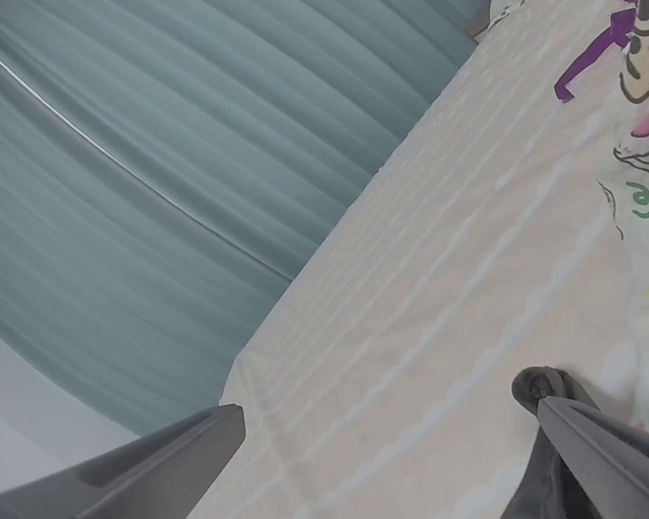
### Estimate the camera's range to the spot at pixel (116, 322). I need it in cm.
around 164 centimeters

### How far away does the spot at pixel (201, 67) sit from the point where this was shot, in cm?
around 118 centimeters

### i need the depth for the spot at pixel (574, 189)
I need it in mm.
around 204 millimeters

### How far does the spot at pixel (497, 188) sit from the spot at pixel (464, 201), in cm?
around 5 centimeters

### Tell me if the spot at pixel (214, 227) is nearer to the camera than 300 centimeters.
yes

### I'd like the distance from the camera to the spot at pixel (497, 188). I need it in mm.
around 313 millimeters

